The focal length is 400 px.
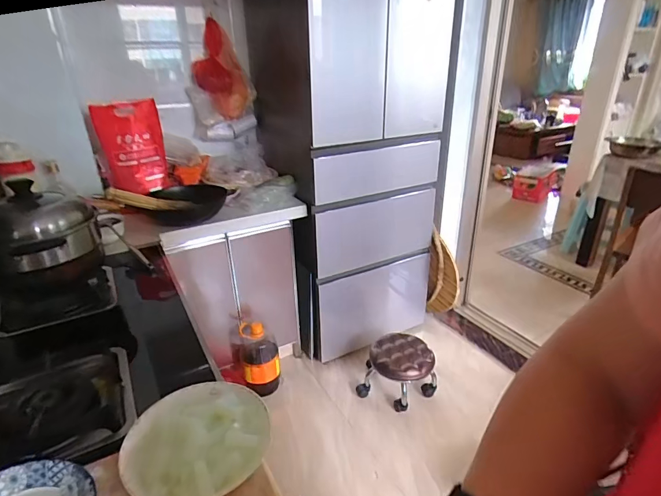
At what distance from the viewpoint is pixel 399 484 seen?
136.6 cm

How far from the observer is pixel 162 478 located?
1.616 ft

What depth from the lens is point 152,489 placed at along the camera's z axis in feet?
1.603

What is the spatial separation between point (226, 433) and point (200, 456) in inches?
1.76

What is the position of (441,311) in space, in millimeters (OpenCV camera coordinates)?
(603, 346, 2151)

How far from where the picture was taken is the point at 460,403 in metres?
1.675

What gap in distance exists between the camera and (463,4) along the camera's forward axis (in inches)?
58.81

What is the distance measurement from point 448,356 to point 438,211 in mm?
717

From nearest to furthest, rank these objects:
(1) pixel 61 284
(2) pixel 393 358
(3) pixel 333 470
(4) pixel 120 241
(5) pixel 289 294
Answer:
(1) pixel 61 284
(4) pixel 120 241
(3) pixel 333 470
(2) pixel 393 358
(5) pixel 289 294

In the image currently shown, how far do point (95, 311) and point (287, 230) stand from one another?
821 mm

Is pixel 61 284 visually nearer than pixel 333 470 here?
Yes

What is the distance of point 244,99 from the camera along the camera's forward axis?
1.860 m

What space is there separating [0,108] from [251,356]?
1.354 m

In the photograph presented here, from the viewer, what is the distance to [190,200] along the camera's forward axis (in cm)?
155.1

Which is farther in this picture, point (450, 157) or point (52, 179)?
point (450, 157)

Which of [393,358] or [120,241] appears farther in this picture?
[393,358]

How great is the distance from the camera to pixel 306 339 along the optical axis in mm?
1977

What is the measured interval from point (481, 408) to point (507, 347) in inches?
17.00

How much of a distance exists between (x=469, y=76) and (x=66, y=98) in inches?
59.30

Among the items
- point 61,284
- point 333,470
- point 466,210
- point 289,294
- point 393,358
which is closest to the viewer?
point 61,284

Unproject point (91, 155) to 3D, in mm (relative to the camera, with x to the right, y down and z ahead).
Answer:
(-937, -363, 1552)

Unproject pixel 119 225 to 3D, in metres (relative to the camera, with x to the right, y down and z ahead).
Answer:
(-0.715, -0.075, 1.344)

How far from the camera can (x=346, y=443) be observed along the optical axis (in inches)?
60.39
